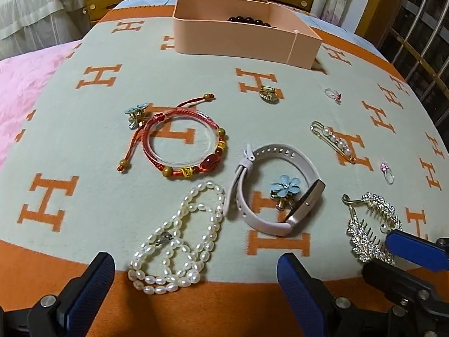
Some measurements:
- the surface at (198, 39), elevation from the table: 0.8 inches
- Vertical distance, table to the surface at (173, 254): 0.0 inches
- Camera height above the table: 5.3 inches
